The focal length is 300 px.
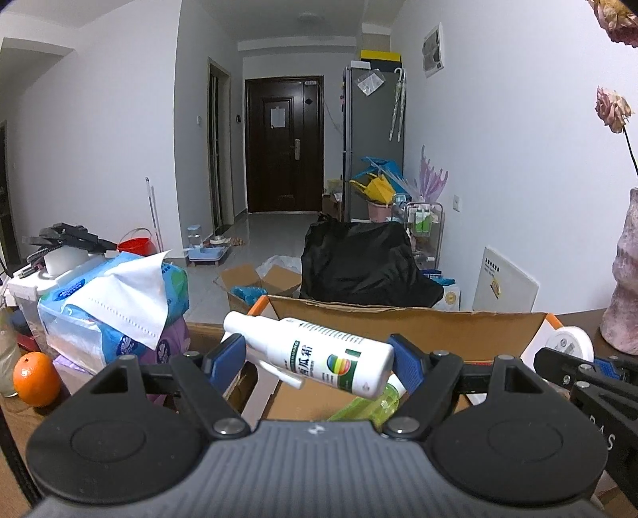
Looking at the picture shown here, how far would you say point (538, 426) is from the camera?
47 mm

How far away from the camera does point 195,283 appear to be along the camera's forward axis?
223.4cm

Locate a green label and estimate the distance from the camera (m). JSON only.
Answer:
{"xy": [319, 352], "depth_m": 0.132}

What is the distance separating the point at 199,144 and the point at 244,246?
1191 mm

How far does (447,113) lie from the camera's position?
1.572 m

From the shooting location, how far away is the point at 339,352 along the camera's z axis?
12.9 cm

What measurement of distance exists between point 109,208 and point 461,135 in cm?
289.9

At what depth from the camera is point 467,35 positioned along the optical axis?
1.086 m

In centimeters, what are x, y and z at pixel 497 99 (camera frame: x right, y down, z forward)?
(80.1, -74.3, 100.0)

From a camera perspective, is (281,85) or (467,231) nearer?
(467,231)

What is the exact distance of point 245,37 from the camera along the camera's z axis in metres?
3.268

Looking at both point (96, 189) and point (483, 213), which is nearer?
point (483, 213)

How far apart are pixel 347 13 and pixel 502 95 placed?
111.78 inches

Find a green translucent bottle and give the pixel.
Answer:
(371, 403)

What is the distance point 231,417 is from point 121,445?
2.8 centimetres

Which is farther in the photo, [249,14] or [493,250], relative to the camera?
[249,14]

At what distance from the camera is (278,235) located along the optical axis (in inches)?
134.22

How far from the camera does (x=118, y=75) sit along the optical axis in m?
1.829

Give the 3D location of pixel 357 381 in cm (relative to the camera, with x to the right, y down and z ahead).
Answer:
(1.7, 5.0, 12.1)
